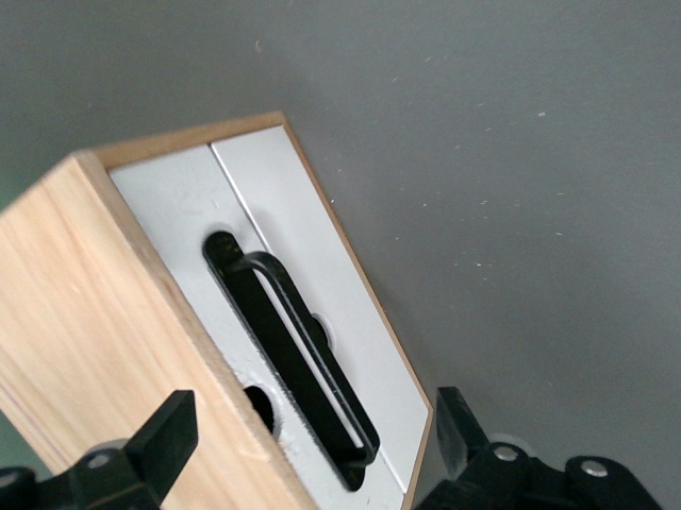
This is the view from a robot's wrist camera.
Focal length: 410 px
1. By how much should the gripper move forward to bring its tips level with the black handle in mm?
92
